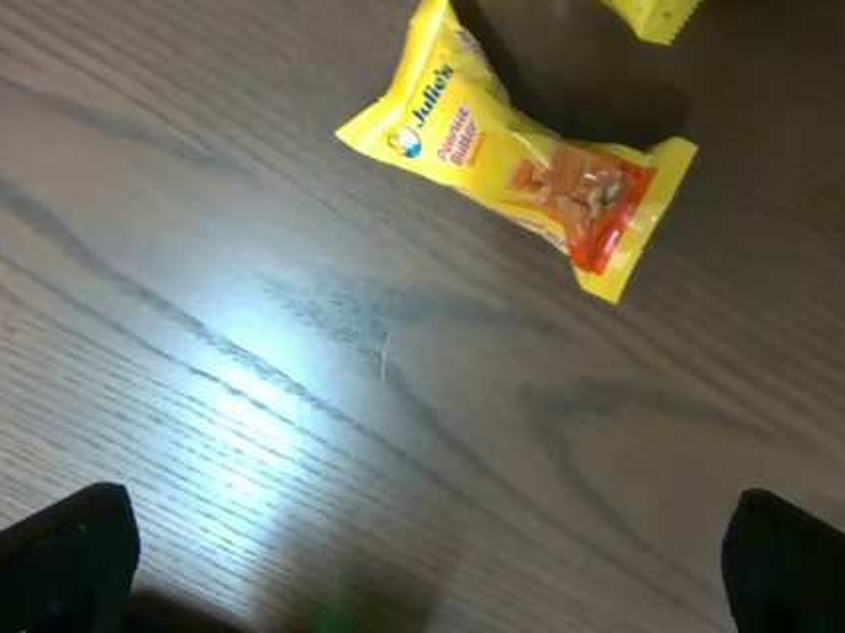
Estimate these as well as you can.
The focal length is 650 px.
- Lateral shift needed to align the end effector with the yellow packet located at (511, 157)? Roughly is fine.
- That's 1 inch right.
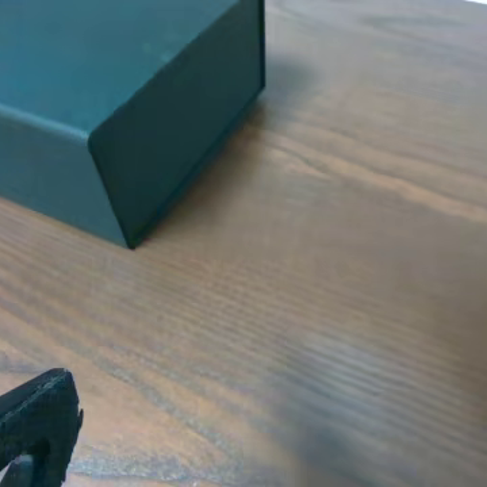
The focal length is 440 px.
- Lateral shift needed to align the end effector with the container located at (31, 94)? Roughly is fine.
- That's 5 inches left.
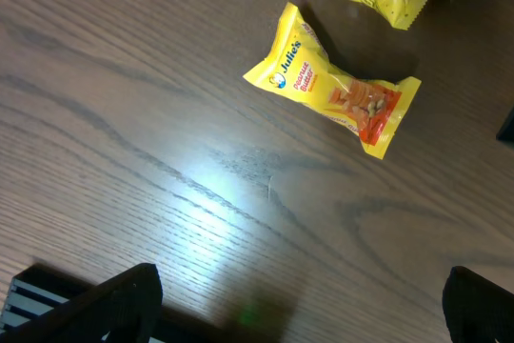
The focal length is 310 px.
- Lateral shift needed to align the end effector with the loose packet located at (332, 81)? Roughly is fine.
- That's 1 inch right.
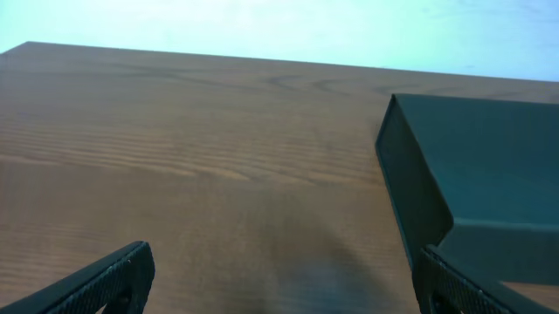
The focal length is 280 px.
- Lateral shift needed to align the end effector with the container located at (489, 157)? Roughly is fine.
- That's 7 inches right.
